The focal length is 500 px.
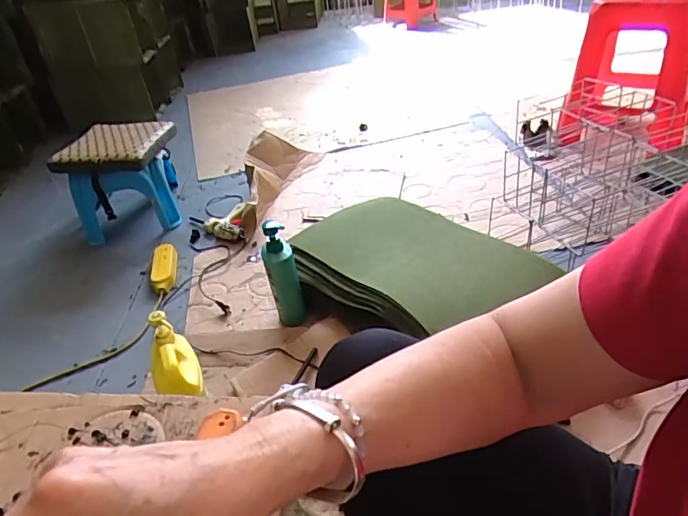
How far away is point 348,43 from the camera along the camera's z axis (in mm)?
2676

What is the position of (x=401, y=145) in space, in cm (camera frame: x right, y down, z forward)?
(20.9, -41.2, 183.5)

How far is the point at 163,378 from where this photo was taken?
0.79 m

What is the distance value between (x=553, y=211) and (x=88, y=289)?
122.4cm

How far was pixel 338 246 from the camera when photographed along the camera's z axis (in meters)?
1.14

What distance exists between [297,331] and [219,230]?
0.51 meters

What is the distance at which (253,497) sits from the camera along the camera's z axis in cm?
21.3

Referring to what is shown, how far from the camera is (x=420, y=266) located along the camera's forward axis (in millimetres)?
1056

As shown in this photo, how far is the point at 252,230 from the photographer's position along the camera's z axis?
55.60 inches

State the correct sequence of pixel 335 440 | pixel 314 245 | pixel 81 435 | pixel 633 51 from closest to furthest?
pixel 335 440 < pixel 81 435 < pixel 314 245 < pixel 633 51

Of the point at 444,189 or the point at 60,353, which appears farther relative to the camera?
the point at 444,189

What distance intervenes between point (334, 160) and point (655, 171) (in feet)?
3.23

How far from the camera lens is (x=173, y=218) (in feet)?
5.12

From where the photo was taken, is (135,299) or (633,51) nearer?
(135,299)

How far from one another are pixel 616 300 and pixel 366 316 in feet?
2.45

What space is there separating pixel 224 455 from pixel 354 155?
5.445 ft

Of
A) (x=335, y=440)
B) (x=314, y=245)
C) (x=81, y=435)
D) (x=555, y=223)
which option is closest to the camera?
(x=335, y=440)

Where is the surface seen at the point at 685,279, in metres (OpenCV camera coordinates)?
(0.167, 0.010, 0.246)

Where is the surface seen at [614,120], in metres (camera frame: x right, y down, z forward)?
(0.756, -0.385, 1.400)

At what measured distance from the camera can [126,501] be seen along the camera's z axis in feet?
0.62

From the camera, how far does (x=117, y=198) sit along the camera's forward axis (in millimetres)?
1660

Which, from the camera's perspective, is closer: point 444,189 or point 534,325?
point 534,325

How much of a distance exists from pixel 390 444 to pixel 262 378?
77.4cm
